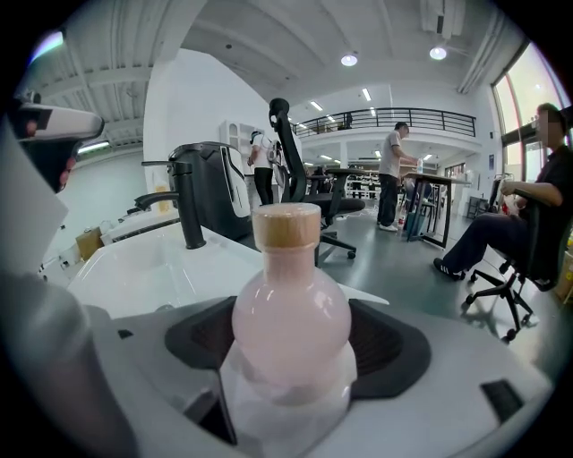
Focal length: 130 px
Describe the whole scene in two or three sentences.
A rounded, pale bottle with a wooden-looking stopper is right in front of the camera, near a white sink. Behind it is a bright, high-ceilinged indoor space with office chairs, a table and a railed upper level. A few people are standing or sitting in the background.
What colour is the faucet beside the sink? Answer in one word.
Black
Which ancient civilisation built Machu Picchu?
The Inca
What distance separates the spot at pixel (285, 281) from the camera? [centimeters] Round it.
6 cm, roughly.
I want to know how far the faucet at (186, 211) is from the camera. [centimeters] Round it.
Around 24 cm.
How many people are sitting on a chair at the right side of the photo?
Just one
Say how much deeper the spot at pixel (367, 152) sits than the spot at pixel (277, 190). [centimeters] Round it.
Depth difference is 232 cm.
